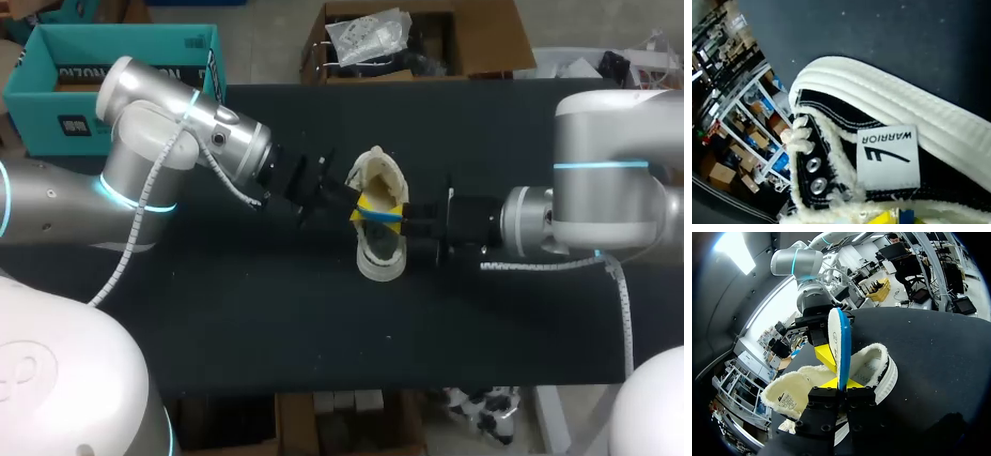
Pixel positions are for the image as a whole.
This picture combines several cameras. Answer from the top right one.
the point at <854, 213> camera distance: 0.079 m
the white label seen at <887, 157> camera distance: 0.091 m
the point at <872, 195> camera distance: 0.084 m
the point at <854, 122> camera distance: 0.119 m
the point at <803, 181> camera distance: 0.108 m
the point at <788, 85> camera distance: 0.425 m
